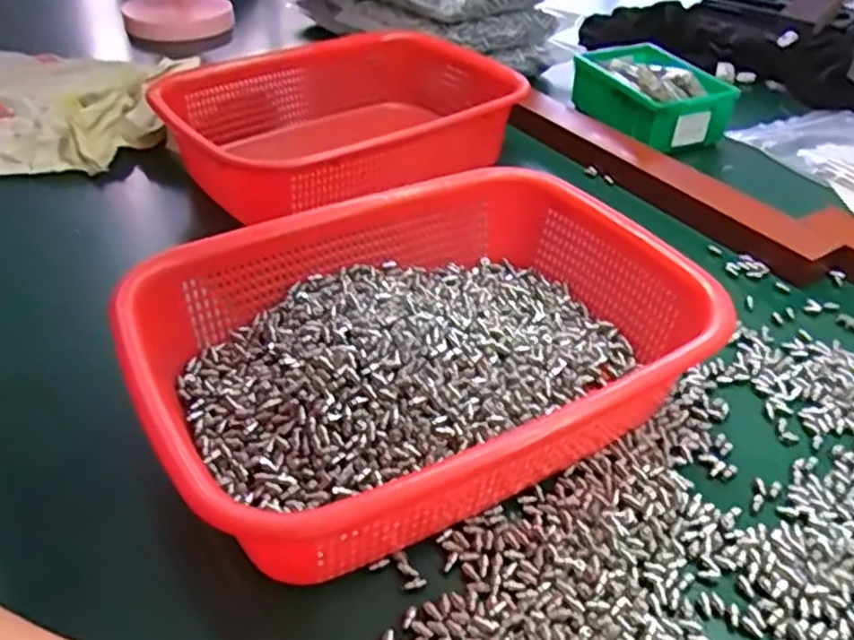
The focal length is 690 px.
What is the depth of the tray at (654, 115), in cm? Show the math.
Edges: (575, 56), (724, 132)
Actual size ≈ 16.9 cm
Size in pixels = √((724 − 575)² + (132 − 56)²) = 167 px
Depth = focal length × actual size ÷ size in pixels = 690 × 16.9 ÷ 167 = 69.8 cm
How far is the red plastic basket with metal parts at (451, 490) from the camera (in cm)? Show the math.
Edges: (181, 499), (690, 259)
Actual size ≈ 30.9 cm
Size in pixels = √((690 − 181)² + (499 − 259)²) = 563 px
Depth = focal length × actual size ÷ size in pixels = 690 × 30.9 ÷ 563 = 37.9 cm
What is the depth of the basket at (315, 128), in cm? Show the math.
Edges: (182, 162), (523, 76)
Actual size ≈ 31.5 cm
Size in pixels = √((523 − 182)² + (162 − 76)²) = 352 px
Depth = focal length × actual size ÷ size in pixels = 690 × 31.5 ÷ 352 = 61.7 cm
